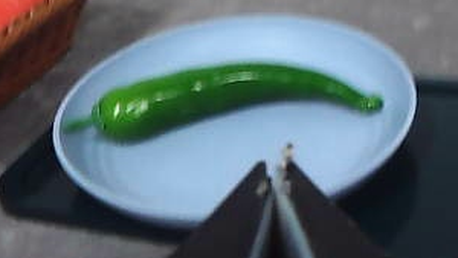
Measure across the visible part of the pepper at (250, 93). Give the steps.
True size ≈ 14.6 cm
Edge pixels: (92, 113), (345, 82)
Size in pixels = sqrt((345 - 92)^2 + (113 - 82)^2) = 255 px
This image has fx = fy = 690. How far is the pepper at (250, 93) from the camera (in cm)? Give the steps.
Depth = focal length * true size / size in pixels = 690 * 14.6 / 255 = 39.5 cm
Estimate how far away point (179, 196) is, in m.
0.35
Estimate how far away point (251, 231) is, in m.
0.10
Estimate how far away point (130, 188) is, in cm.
35.9
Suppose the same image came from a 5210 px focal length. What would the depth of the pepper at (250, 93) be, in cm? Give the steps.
Depth = focal length * true size / size in pixels = 5210 * 14.6 / 255 = 298.3 cm
